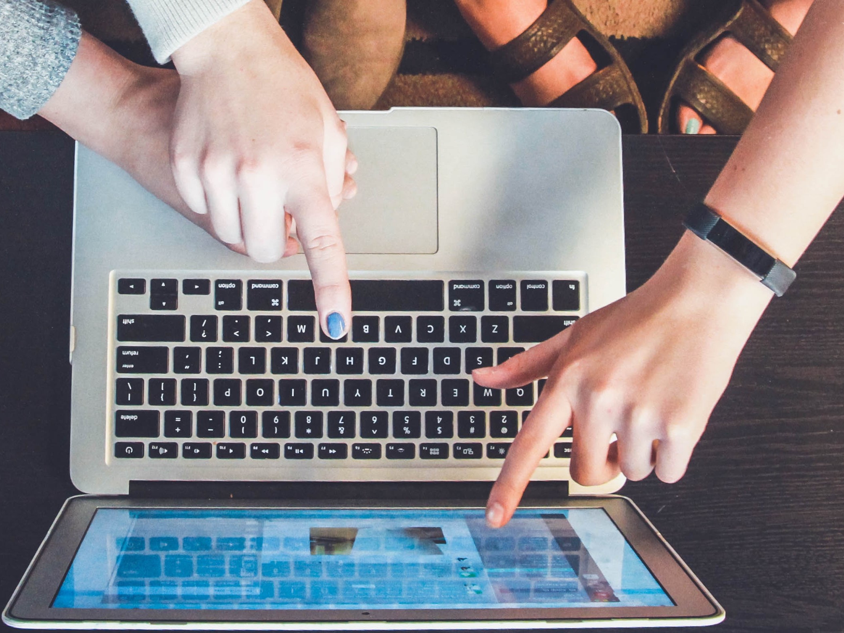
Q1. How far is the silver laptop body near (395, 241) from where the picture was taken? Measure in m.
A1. About 0.594 meters

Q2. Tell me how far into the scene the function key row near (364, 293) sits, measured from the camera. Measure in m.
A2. About 0.587 meters

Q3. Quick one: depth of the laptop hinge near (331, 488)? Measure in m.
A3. About 0.591 meters

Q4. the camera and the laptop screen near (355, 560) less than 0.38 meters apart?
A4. No

